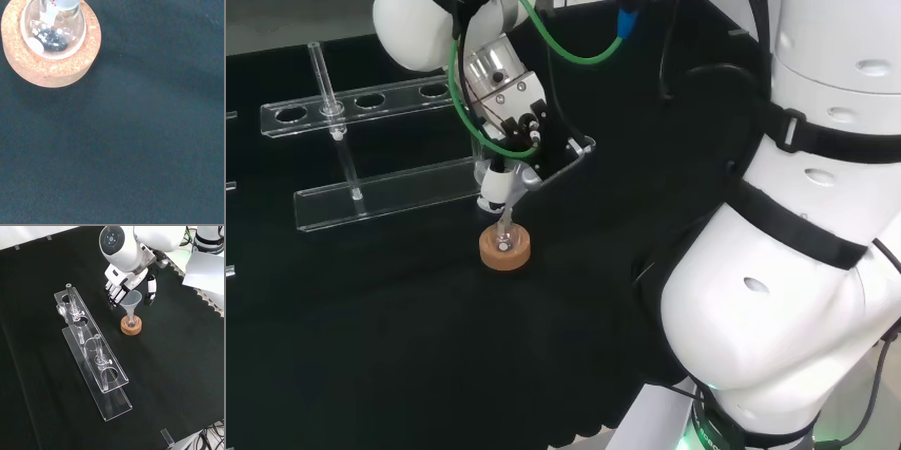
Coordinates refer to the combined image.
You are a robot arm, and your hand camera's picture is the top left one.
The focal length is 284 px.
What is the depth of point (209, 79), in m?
0.29
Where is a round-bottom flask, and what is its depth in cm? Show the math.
Pixel: (53, 25)
Opposite edges: (21, 30), (86, 30)
Apparent size = 86 - 21 = 65 px
Physical size: about 5.0 cm
Depth = focal length * physical size / apparent size = 284 * 5.0 / 65 = 21.8 cm
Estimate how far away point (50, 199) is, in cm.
22.4
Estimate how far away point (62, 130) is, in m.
0.24
